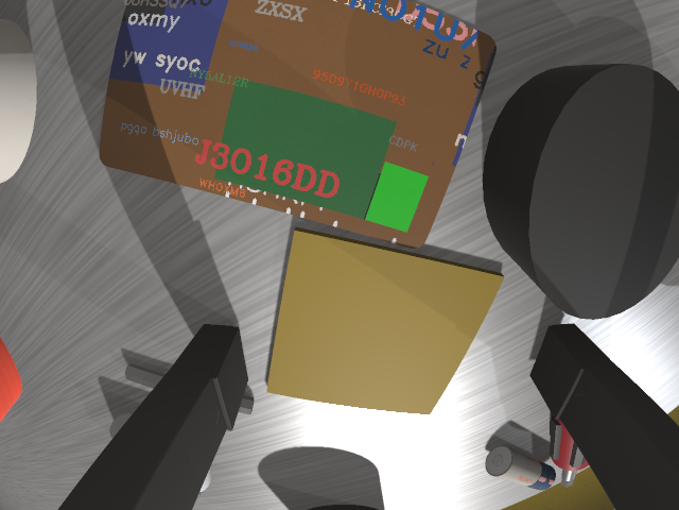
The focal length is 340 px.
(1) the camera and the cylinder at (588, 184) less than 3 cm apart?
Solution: nope
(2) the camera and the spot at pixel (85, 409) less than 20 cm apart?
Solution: yep
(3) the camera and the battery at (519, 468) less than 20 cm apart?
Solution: yep
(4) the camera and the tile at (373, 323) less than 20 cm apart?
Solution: yep
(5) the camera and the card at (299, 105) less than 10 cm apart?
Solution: yep
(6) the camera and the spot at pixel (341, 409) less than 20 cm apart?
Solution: yep
